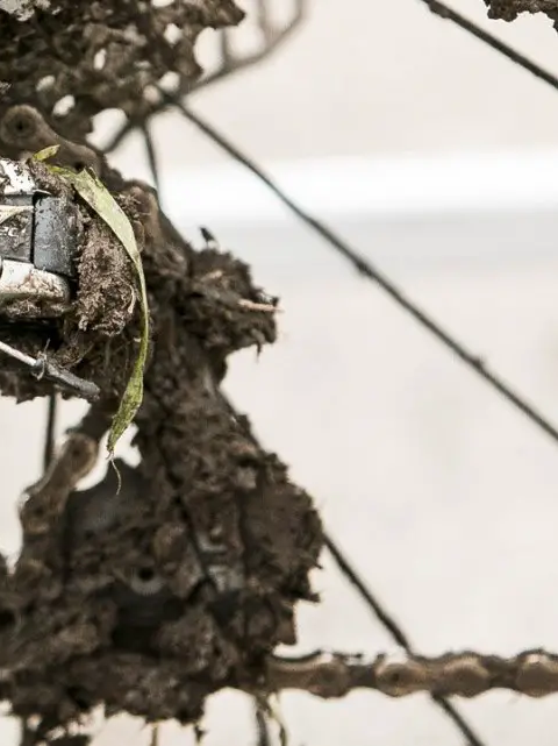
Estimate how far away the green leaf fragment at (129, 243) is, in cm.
122.4
